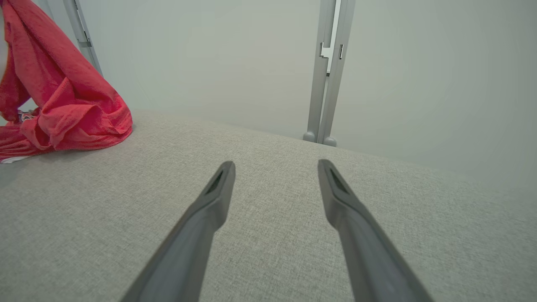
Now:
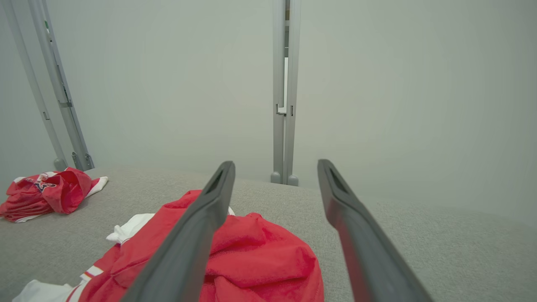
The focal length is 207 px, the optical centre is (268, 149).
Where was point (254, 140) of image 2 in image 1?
[288, 91]
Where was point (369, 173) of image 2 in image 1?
[432, 141]
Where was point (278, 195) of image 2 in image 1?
[321, 155]
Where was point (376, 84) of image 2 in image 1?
[468, 15]
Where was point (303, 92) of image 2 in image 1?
[360, 26]
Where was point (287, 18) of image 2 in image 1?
out of view
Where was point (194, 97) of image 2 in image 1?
[219, 33]
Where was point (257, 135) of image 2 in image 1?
[292, 84]
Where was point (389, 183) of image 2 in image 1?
[455, 155]
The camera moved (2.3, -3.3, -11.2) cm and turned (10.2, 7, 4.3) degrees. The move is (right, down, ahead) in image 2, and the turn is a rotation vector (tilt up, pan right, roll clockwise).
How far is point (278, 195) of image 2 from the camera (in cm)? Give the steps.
Same point in image 1: (321, 155)
Lens distortion: small
Corrected for the turn = (321, 155) rotated by (-10.2, -7, -4.3) degrees = (297, 189)
Parallax in x = 297 - 278 = 19 px
Pixels from centre = 297 - 268 = 29 px
Depth = (focal length * move right - pixels from centre * move ahead) / parallax = (207 * 2.3 - 29 * (-11.2)) / 19 = (476.1 - (-324.8)) / 19 = 800.9 / 19 = 42.2 cm
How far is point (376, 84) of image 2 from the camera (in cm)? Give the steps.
Same point in image 1: (468, 15)
Lens distortion: too large to triangulate
Depth by eye ≈ 61.4 cm
